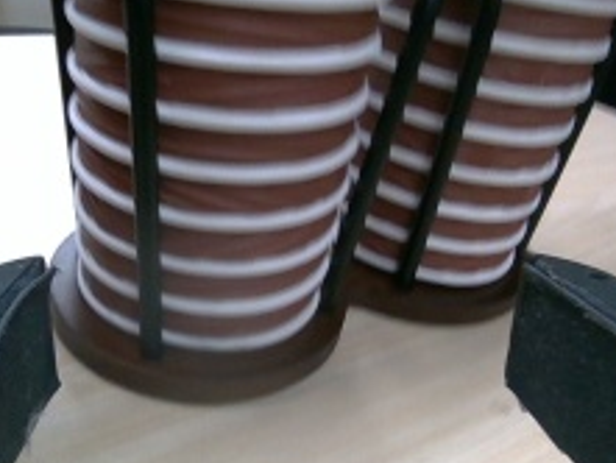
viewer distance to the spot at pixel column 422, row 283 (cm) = 23.7
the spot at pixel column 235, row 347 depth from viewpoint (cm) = 18.3
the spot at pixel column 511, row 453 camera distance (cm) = 19.1
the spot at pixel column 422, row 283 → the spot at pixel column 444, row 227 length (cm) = 2.5
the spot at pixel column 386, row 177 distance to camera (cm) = 22.3
